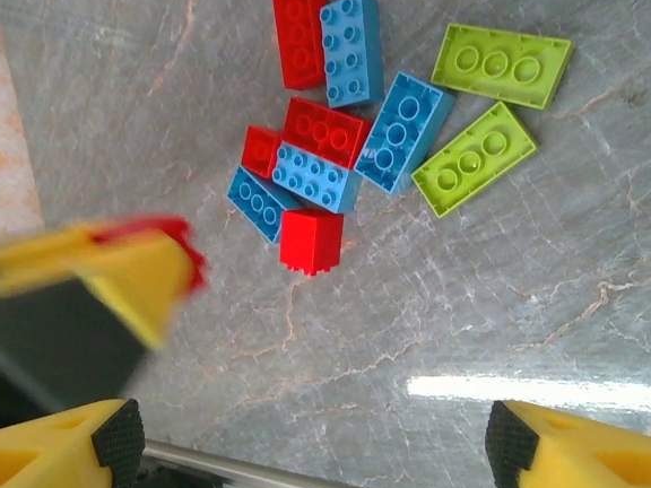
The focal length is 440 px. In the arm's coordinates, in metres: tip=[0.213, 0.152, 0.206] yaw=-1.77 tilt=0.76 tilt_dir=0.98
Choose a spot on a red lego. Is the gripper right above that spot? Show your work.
Red lego: at (313, 241)
Where the gripper would land: (551, 269)
Gap right in the picture ~ -0.139 m
Gap up in the picture ~ 0.006 m
Picture right, in the arm's axes = (cos(yaw), sin(yaw)) = (cos(-1.77), sin(-1.77)) = (-0.198, -0.980)
Picture up, in the arm's axes = (-sin(yaw), cos(yaw)) = (0.980, -0.198)
Move = gap right * picture right + gap up * picture up = -0.139 * (-0.198, -0.980) + 0.006 * (0.980, -0.198) = (0.033, 0.135) m
Goal = tip + move = (0.213, 0.152) + (0.033, 0.135) = (0.246, 0.287) m
Distance to move = sqrt(0.033**2 + 0.135**2) = 0.139 m
Lined up (within 0.02 m)? 0.139 >= 0.02, so no
